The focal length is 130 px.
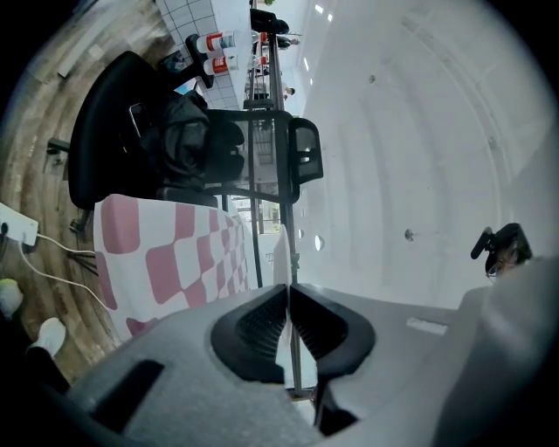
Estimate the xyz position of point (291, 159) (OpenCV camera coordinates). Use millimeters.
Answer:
(56, -343, 671)

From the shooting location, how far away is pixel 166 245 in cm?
18.5

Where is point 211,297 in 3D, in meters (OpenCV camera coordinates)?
(-0.191, 0.207, 0.313)

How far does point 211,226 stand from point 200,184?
28.7 cm

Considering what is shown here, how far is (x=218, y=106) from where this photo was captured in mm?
548

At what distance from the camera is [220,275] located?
394 millimetres

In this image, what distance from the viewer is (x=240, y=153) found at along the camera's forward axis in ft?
1.99

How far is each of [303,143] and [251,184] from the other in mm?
369

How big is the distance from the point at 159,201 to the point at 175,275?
135 mm

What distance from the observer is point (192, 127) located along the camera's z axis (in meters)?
0.35

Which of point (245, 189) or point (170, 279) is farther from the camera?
point (245, 189)

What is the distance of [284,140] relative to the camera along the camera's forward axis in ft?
2.14

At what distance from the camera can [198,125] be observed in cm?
35.9

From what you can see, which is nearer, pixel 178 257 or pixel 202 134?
pixel 178 257

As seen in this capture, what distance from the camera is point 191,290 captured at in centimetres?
23.5

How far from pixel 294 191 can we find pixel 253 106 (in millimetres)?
836

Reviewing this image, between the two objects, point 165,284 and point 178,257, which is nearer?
point 165,284
